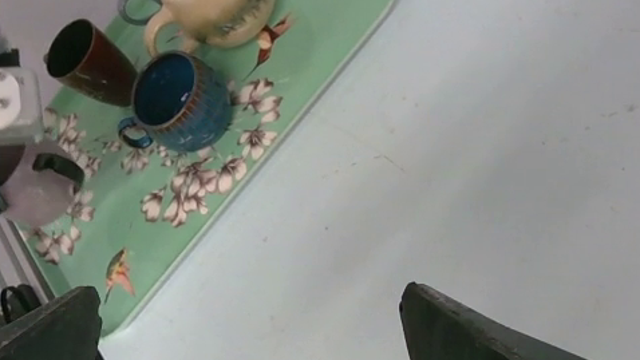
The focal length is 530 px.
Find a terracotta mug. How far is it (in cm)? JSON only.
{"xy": [82, 59], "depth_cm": 53.3}
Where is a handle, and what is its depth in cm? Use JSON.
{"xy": [130, 122], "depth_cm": 47.9}
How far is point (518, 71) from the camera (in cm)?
37.4
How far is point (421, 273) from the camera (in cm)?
37.2
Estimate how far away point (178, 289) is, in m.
0.477
